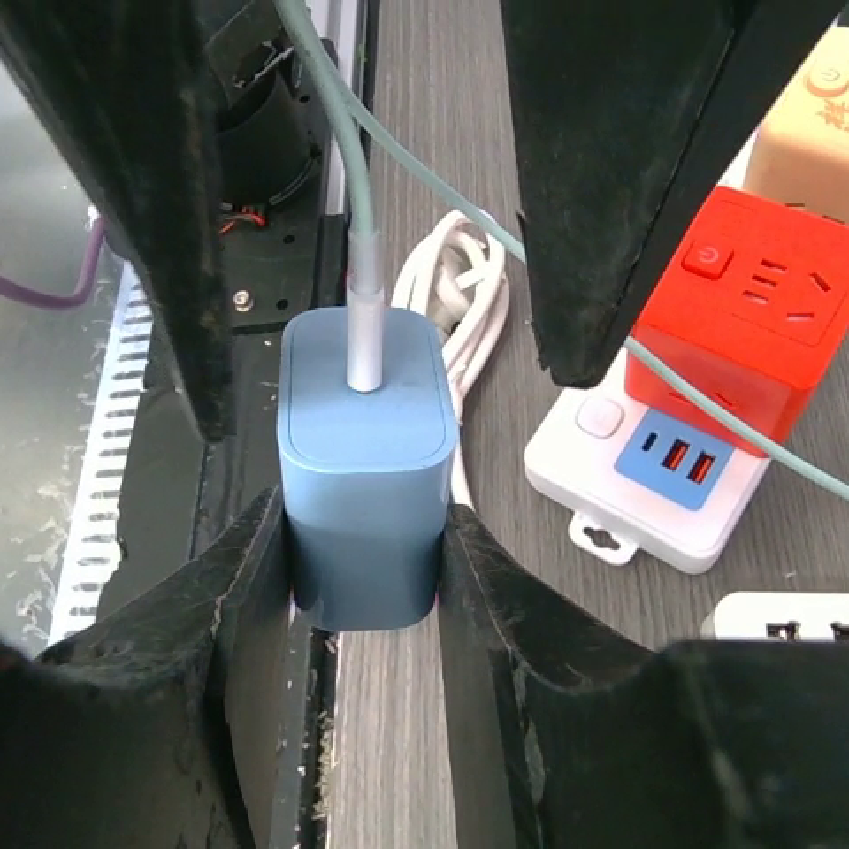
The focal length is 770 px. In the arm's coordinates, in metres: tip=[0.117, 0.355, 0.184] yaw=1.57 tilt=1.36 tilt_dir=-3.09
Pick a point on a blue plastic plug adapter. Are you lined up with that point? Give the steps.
Blue plastic plug adapter: at (365, 441)
Where the gripper would land if lowered straight down: (367, 513)
Offset right in the picture ≈ 0.009 m
Offset up in the picture ≈ -0.002 m
Picture right, in the arm's axes = (cos(yaw), sin(yaw)) = (cos(1.57), sin(1.57)) = (0.001, 1.000)
Picture up, in the arm's axes = (-sin(yaw), cos(yaw)) = (-1.000, 0.001)
Move = offset right * picture right + offset up * picture up = 0.009 * (0.001, 1.000) + (-0.002) * (-1.000, 0.001) = (0.002, 0.009) m
Target = tip + move = (0.117, 0.355) + (0.002, 0.009) = (0.119, 0.364) m
Distance to move = sqrt(0.002^2 + 0.009^2) = 0.009 m
Lined up (within 0.02 m)? 0.009 < 0.02, so yes
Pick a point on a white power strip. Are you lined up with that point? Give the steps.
White power strip: at (798, 618)
Where the gripper would land if lowered straight down: (367, 513)
Offset right in the picture ≈ 0.112 m
Offset up in the picture ≈ 0.005 m, ignoring height (the point only appears below the landing spot because of the viewpoint)
Picture right, in the arm's axes = (cos(yaw), sin(yaw)) = (cos(1.57), sin(1.57)) = (0.001, 1.000)
Picture up, in the arm's axes = (-sin(yaw), cos(yaw)) = (-1.000, 0.001)
Move = offset right * picture right + offset up * picture up = 0.112 * (0.001, 1.000) + 0.005 * (-1.000, 0.001) = (-0.005, 0.112) m
Target = tip + move = (0.117, 0.355) + (-0.005, 0.112) = (0.112, 0.467) m
Distance to move = sqrt((-0.005)^2 + 0.112^2) = 0.112 m
Lined up (within 0.02 m)? 0.112 >= 0.02, so no
